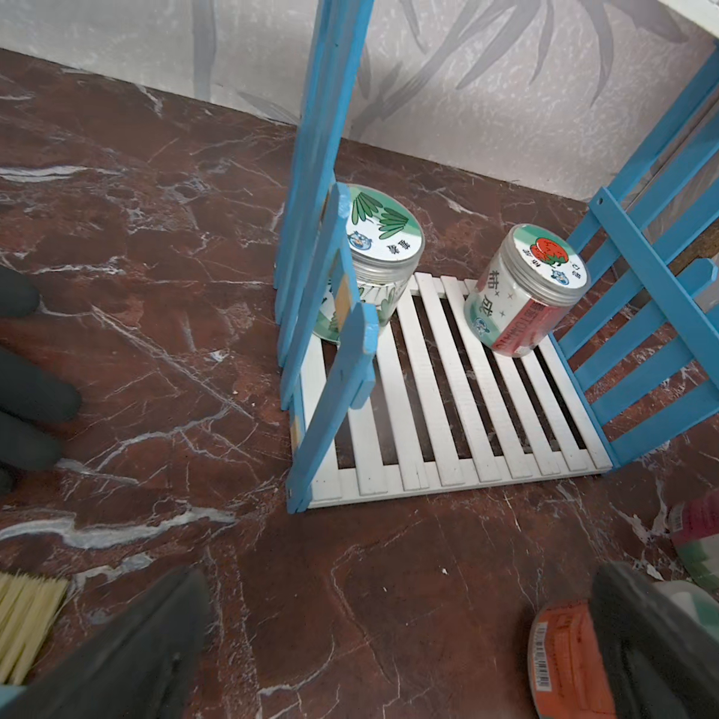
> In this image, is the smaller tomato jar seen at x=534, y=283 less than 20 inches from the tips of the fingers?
yes
